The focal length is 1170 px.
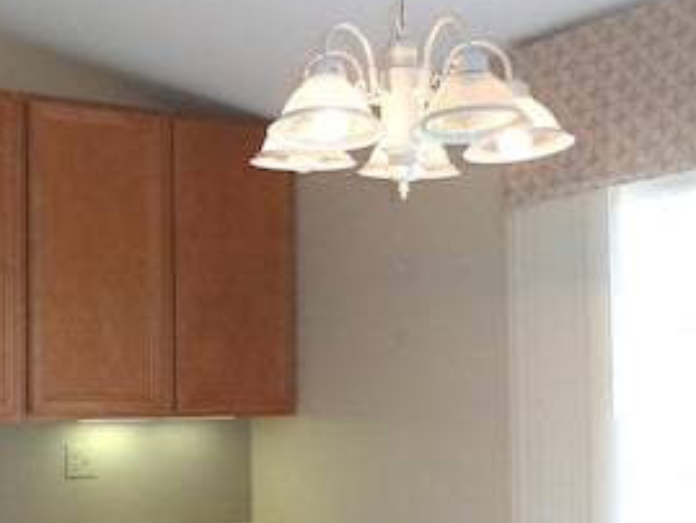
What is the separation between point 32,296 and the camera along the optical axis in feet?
12.6

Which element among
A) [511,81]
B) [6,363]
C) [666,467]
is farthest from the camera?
[6,363]

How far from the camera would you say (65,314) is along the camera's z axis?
391cm

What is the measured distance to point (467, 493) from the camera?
12.0ft

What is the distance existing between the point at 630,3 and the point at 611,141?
0.37 m

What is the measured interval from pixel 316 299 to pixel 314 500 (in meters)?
0.76

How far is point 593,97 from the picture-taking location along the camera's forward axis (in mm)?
3305

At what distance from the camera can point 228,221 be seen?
4340 millimetres

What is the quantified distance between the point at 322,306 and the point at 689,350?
5.09 feet

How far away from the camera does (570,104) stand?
11.1ft

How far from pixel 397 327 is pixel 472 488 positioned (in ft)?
2.10

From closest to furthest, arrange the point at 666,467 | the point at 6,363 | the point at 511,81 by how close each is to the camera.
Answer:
the point at 511,81
the point at 666,467
the point at 6,363

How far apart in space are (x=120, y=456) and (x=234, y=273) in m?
0.82

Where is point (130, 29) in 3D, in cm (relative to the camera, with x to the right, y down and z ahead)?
(-72, -76, 393)

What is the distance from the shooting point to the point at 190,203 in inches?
167

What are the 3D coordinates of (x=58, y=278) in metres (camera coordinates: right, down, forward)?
(-0.98, 0.06, 3.91)

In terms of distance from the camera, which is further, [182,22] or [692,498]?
[182,22]

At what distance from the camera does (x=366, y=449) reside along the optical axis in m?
4.11

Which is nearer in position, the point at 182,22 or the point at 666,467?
the point at 666,467

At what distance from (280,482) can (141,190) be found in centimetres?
127

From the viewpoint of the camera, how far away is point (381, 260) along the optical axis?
4.10m

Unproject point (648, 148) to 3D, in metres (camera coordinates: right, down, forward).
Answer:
(0.77, -0.28, 3.14)
